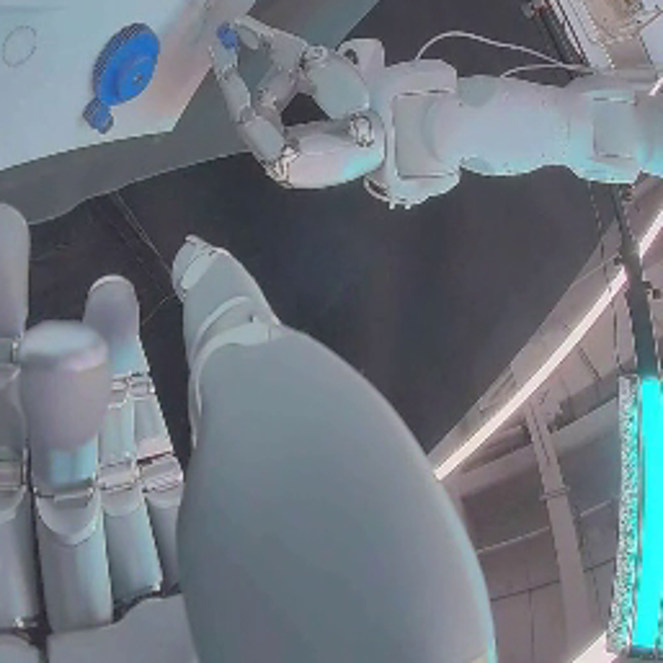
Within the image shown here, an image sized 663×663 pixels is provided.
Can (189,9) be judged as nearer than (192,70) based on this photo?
Yes

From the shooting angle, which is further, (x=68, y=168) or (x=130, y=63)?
(x=68, y=168)

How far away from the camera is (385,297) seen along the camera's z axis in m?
1.013

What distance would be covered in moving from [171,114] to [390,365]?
33.56 inches

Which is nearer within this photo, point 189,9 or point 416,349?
point 189,9

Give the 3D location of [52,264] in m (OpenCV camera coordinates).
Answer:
(-0.679, -0.158, 0.674)

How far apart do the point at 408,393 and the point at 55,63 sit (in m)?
1.101

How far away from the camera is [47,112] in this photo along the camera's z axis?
182 mm

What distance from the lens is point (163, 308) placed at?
0.902 m

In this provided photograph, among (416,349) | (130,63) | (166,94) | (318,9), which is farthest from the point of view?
(416,349)

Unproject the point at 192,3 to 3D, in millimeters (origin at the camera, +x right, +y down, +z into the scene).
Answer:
(-100, -231, 238)

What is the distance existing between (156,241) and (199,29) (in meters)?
0.737

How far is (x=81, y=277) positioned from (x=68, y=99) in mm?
701

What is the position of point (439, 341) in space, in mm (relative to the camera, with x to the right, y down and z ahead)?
(342, 21, 1096)

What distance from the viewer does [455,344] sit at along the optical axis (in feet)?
3.645

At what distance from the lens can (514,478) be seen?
2653 mm

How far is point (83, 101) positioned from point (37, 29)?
91 mm

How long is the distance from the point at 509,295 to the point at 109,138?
1.124m

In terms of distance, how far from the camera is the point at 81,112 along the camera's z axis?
8.60 inches

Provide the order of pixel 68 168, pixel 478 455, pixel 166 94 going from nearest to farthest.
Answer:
pixel 68 168 → pixel 166 94 → pixel 478 455

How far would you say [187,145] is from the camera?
1.552 ft

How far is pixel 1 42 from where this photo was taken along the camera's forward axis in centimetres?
11.0

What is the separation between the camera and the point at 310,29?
1.631 feet
